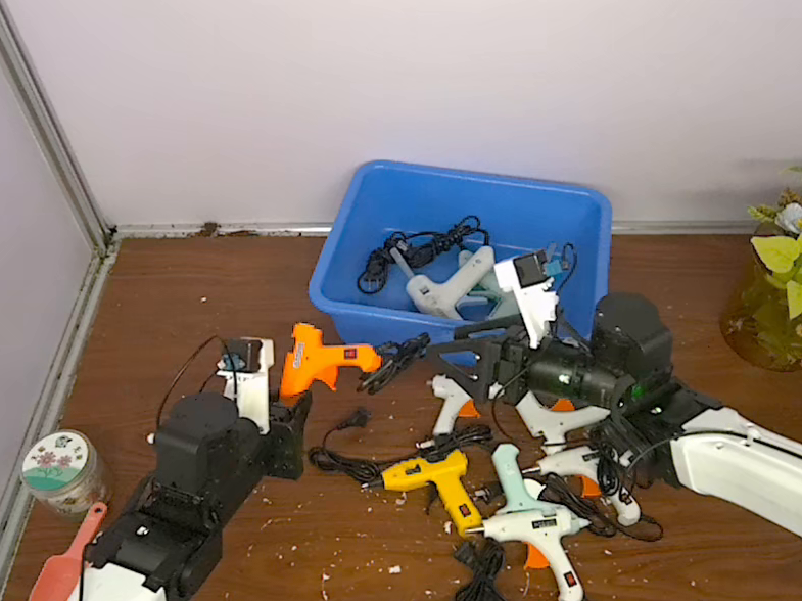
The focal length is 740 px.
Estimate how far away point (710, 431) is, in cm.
60.0
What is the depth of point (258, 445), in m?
0.711
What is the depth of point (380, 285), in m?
1.150
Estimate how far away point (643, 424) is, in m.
0.652
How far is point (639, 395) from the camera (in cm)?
67.1
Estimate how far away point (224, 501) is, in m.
0.650
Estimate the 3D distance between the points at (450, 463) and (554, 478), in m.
0.133
